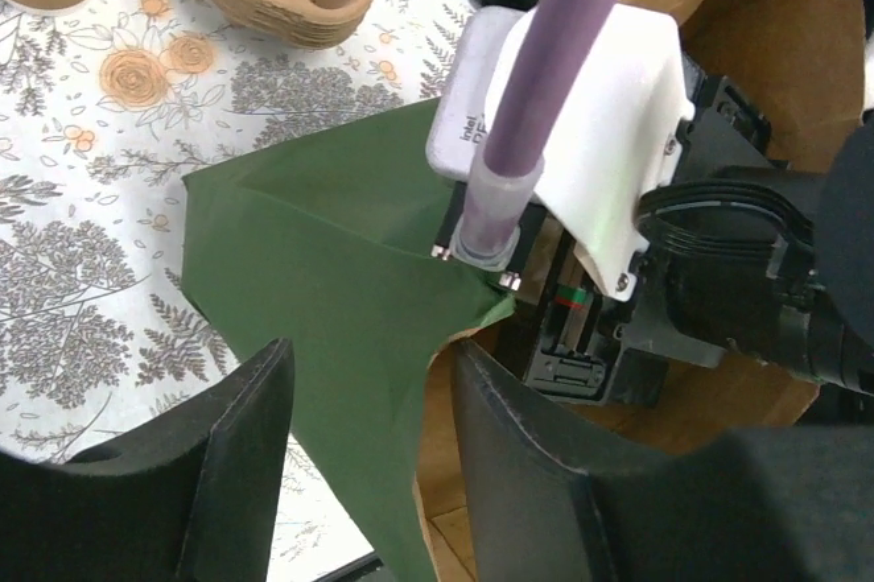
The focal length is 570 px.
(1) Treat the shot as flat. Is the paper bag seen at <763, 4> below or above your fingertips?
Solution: Above.
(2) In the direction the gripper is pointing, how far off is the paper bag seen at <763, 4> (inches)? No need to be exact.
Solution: About 5 in.
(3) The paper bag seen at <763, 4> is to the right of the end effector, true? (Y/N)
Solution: Y.
